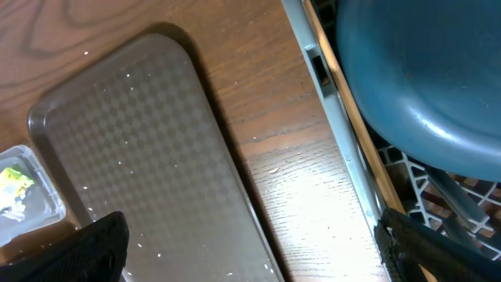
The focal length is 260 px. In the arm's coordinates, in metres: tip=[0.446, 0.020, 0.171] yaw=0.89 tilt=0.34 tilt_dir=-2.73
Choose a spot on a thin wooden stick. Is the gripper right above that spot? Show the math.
Thin wooden stick: at (364, 145)
Where the gripper would land: (302, 128)
Gap right in the picture ≈ 0.051 m
Gap up in the picture ≈ 0.007 m (measured in the arm's xy plane; from this camera angle, the point appears below the landing spot)
Picture right, in the arm's axes = (cos(yaw), sin(yaw)) = (cos(0.89), sin(0.89)) = (0.629, 0.777)
Picture up, in the arm's axes = (-sin(yaw), cos(yaw)) = (-0.777, 0.629)
Move = gap right × picture right + gap up × picture up = 0.051 × (0.629, 0.777) + 0.007 × (-0.777, 0.629) = (0.027, 0.044) m
Target = tip + move = (0.446, 0.020) + (0.027, 0.044) = (0.473, 0.064) m
Length of the move = √(0.027² + 0.044²) = 0.052 m
Lined up (within 0.02 m)? 0.052 ≥ 0.02, so no
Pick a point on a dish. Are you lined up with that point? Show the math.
Dish: at (423, 87)
Where the gripper would land: (302, 128)
Gap right in the picture ≈ 0.072 m
Gap up in the picture ≈ 0.051 m
Picture right, in the arm's axes = (cos(yaw), sin(yaw)) = (cos(0.89), sin(0.89)) = (0.629, 0.777)
Picture up, in the arm's axes = (-sin(yaw), cos(yaw)) = (-0.777, 0.629)
Move = gap right × picture right + gap up × picture up = 0.072 × (0.629, 0.777) + 0.051 × (-0.777, 0.629) = (0.006, 0.088) m
Target = tip + move = (0.446, 0.020) + (0.006, 0.088) = (0.452, 0.108) m
Length of the move = √(0.006² + 0.088²) = 0.088 m
Lined up (within 0.02 m)? 0.088 ≥ 0.02, so no
